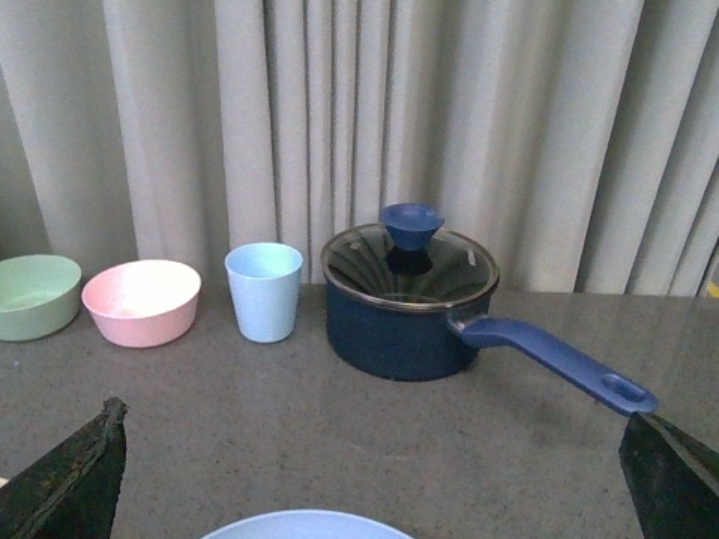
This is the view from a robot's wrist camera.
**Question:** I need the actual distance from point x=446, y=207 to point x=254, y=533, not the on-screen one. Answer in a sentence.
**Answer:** Measured in 3D, the distance from point x=446, y=207 to point x=254, y=533 is 17.0 inches.

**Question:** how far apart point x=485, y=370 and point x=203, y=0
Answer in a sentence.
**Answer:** The distance separating point x=485, y=370 and point x=203, y=0 is roughly 17.5 inches.

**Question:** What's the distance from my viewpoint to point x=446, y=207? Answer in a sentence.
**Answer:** Relative to the camera, point x=446, y=207 sits at a depth of 27.1 inches.

